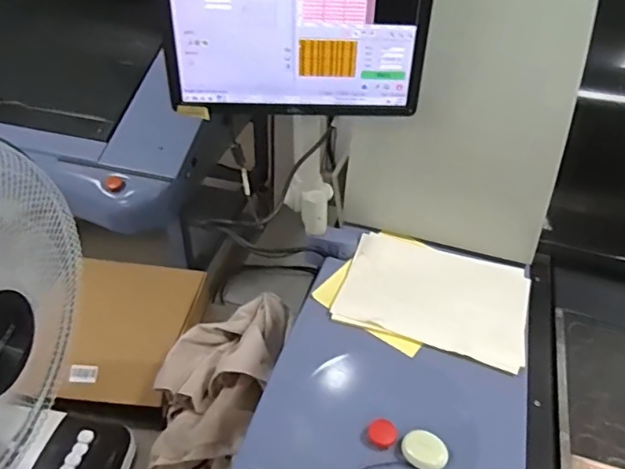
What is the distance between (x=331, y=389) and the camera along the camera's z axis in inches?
31.17

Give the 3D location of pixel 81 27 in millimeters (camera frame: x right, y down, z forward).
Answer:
(-702, -636, 1684)

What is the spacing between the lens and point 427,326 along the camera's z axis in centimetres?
88.2

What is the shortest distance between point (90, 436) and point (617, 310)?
100.6cm

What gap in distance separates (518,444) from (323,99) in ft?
1.850

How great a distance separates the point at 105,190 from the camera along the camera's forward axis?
4.604 ft

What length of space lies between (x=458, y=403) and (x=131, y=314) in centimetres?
69.8

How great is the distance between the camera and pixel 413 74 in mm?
798

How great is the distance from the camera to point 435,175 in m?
0.980

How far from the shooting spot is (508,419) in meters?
0.759

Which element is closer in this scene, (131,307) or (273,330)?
(273,330)

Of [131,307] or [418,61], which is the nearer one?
[418,61]

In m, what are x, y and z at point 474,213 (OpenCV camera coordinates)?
(0.301, -0.040, 0.987)

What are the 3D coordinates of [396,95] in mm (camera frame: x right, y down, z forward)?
(130, -214, 822)

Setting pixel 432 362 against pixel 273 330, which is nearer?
pixel 432 362

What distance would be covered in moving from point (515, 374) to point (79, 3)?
159.8 cm

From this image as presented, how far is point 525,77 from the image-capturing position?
864 millimetres

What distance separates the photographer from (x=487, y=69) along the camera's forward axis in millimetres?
871

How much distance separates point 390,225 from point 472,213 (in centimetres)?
16.2

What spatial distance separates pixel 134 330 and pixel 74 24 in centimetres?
105.1

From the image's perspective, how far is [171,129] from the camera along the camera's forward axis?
4.974ft

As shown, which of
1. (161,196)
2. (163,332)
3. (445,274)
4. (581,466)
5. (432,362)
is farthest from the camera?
(161,196)

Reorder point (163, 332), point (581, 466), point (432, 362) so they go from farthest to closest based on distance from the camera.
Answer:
point (163, 332) → point (432, 362) → point (581, 466)
